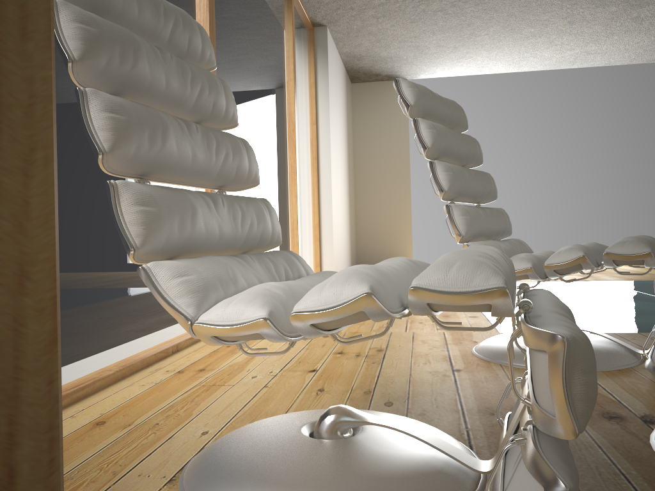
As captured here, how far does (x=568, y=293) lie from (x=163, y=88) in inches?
132

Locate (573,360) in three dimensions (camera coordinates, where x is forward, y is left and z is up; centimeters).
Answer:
(67, -29, -16)

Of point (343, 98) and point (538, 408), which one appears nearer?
point (538, 408)

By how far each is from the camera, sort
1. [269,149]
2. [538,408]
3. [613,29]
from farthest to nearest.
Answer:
[613,29], [269,149], [538,408]

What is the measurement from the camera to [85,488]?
98 centimetres

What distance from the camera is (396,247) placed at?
7.43 metres

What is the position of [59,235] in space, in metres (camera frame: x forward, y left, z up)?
(1.50, 0.71, -0.02)

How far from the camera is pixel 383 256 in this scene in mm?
7455

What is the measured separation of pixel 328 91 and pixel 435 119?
11.3ft

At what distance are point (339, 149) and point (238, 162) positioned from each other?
4949 mm

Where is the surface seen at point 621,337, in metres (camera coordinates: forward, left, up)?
(2.20, -1.14, -0.42)

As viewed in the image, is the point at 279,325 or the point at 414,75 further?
the point at 414,75

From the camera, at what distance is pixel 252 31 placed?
11.1 feet

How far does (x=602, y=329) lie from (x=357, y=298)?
79.0 inches

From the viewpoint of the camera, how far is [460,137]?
214cm

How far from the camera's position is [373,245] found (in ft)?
24.5

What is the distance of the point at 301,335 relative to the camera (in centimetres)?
88

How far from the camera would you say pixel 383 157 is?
7468 mm

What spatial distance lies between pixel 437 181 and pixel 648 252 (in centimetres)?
65

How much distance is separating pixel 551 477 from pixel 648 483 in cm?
39

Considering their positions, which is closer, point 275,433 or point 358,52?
point 275,433

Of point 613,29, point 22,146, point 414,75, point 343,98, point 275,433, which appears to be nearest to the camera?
point 22,146

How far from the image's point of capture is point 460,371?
1.72 metres
